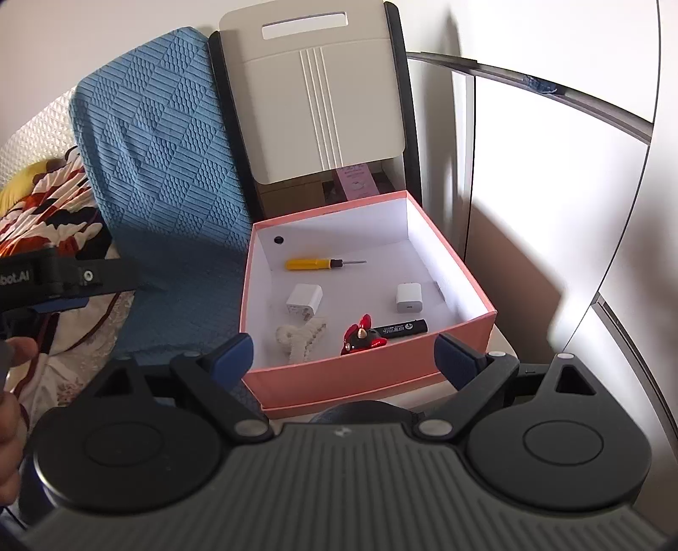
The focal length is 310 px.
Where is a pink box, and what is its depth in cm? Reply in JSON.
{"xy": [387, 230], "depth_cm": 60.3}
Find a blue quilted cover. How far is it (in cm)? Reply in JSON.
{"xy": [151, 140], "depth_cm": 46.5}
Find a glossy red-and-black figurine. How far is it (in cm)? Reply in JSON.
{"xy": [361, 337], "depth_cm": 38.1}
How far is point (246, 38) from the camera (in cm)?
39.5
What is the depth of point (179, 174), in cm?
50.9
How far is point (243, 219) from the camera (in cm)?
57.1
